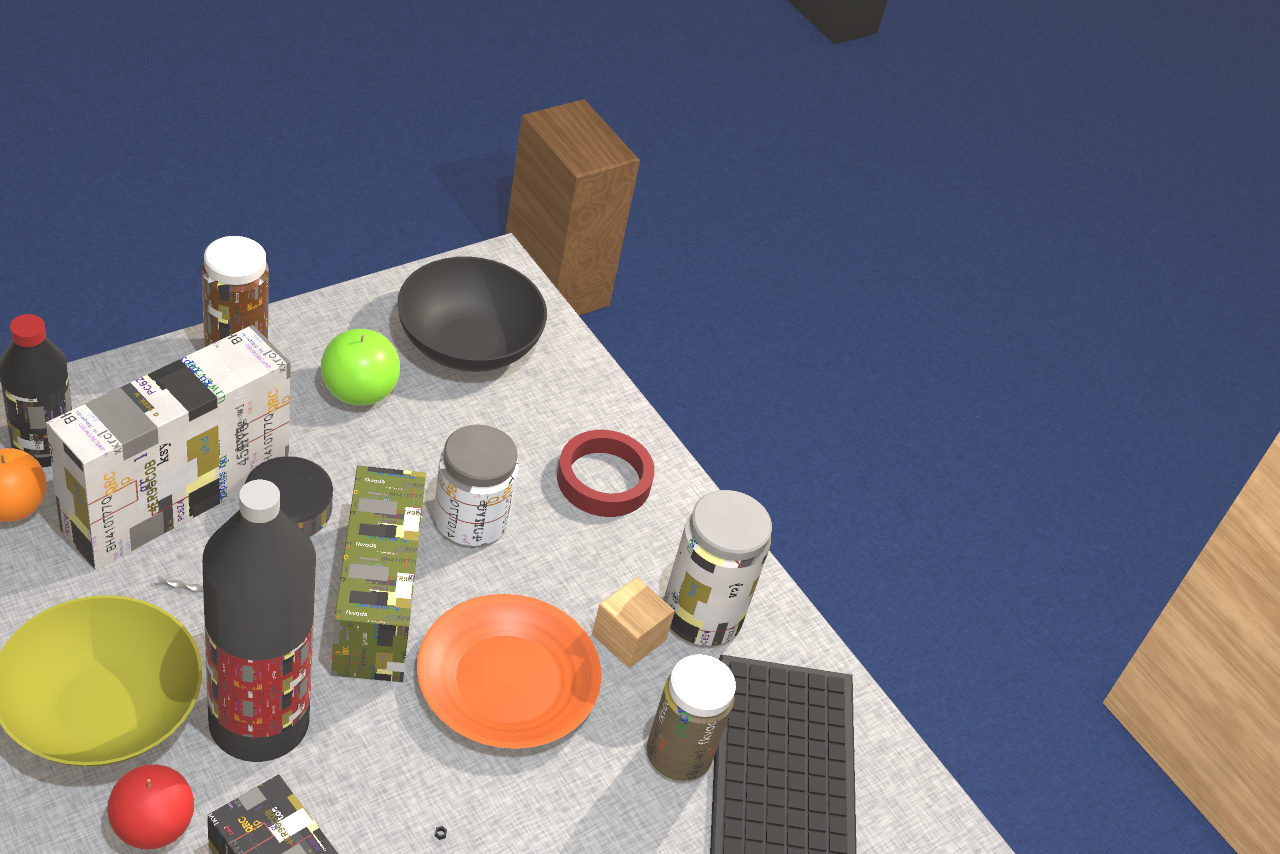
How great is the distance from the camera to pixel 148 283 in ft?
10.033

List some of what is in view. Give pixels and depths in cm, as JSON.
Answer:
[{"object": "jar", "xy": [718, 566], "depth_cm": 154.6}, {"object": "cube", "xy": [633, 622], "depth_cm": 158.2}]

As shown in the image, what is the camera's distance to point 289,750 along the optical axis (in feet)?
4.876

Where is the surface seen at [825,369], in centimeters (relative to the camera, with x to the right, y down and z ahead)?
(35.1, -10.9, 319.9)

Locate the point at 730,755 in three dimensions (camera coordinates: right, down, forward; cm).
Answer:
(8.3, 29.9, 154.1)

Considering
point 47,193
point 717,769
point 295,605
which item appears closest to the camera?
point 295,605

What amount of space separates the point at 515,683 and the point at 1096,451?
188.1 cm

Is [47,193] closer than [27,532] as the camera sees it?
No

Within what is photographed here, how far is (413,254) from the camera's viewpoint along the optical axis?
322.6 centimetres

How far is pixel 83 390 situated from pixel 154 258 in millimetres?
1437

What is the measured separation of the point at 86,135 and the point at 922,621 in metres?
1.855

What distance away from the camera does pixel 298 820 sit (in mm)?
1362

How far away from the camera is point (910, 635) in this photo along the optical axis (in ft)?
9.184

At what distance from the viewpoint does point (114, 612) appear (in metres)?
1.517

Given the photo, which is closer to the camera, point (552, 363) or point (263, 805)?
point (263, 805)

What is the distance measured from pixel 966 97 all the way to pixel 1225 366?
0.913 meters

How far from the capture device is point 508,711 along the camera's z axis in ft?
5.082

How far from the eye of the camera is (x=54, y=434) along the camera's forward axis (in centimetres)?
149.5
